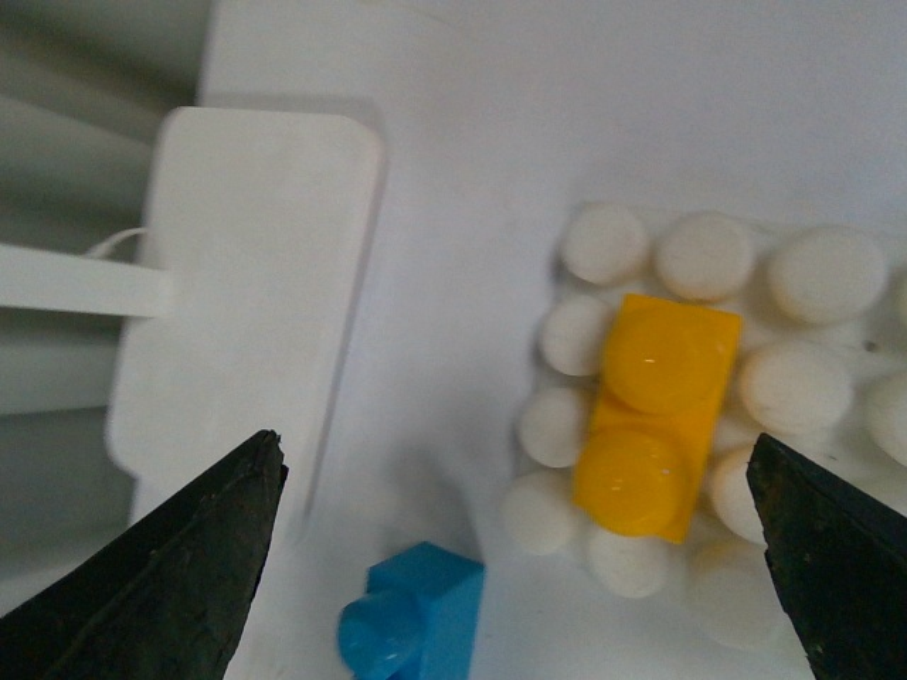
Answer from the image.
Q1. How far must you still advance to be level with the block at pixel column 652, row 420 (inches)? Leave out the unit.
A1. 1.9

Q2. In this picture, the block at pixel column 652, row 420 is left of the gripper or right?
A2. right

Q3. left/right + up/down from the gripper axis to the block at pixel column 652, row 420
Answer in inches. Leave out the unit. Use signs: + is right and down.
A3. 1.8, 1.2

